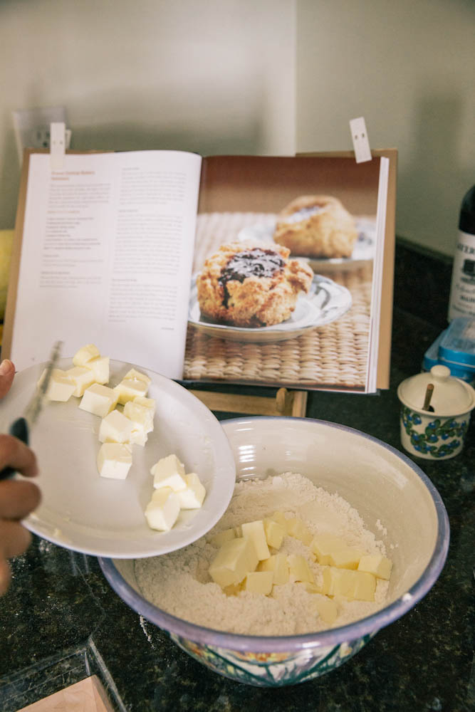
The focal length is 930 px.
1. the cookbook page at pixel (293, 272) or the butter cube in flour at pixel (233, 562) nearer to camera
the butter cube in flour
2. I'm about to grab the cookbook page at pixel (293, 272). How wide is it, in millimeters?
~196 mm
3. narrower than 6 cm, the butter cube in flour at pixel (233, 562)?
yes
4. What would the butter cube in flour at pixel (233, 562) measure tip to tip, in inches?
~1.6 in
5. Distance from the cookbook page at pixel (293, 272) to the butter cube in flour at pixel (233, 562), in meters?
~0.326 m
